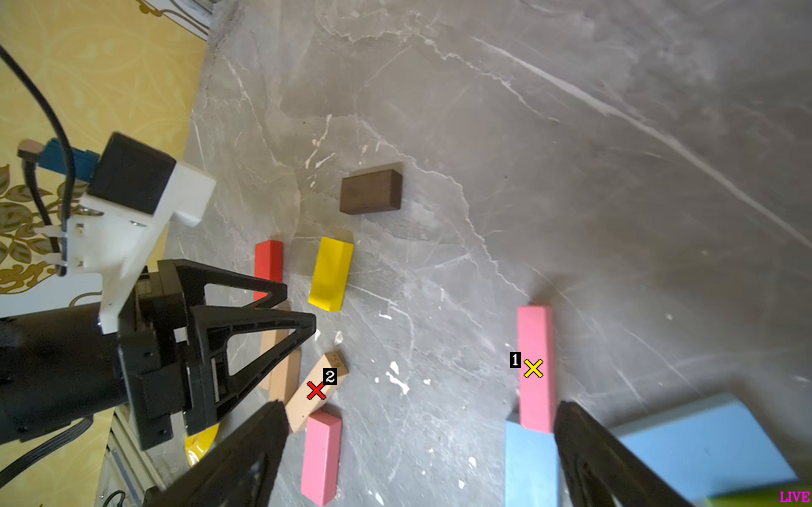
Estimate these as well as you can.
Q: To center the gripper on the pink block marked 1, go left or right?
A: right
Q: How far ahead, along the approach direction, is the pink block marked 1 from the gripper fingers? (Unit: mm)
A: 49
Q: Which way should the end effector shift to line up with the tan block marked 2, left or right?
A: left
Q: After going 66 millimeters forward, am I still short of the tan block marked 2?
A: Yes
